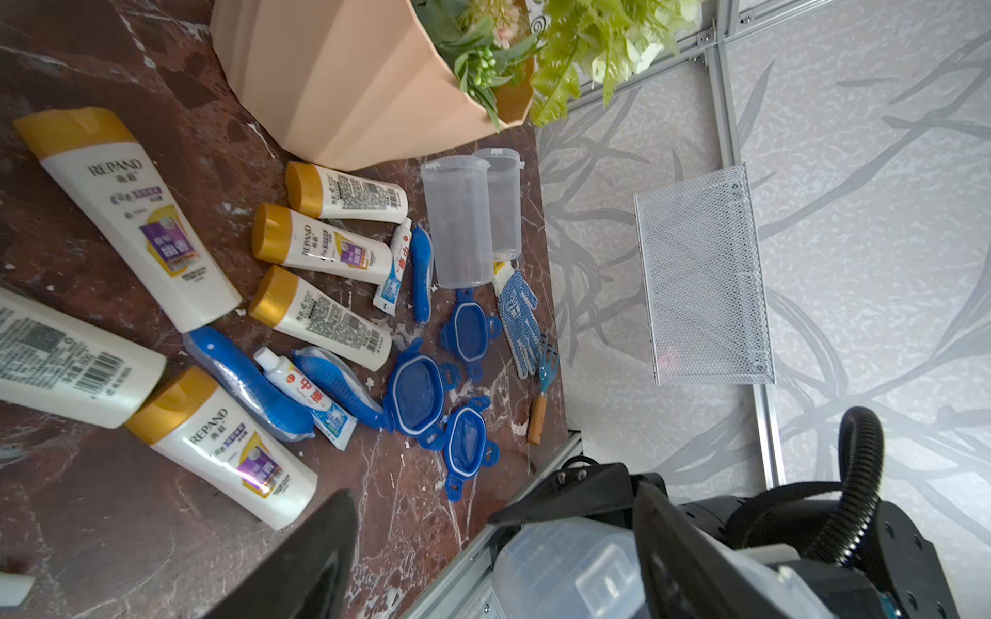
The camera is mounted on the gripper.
Figure out the three-component gripper-frame offset to the tube seen at (84, 145). [m] Tell me briefly.
Shift 0.214 m to the left, 0.078 m up and 0.136 m forward.
Along the approach axis only, how far from the fingertips to the blue clip lid seen at (473, 329)? [m] Tell me briefly.
About 0.375 m.
Relative to the gripper, how far over to the left or right is the blue clip lid seen at (473, 329)? [m] Tell me briefly.
0.028 m to the left or so.
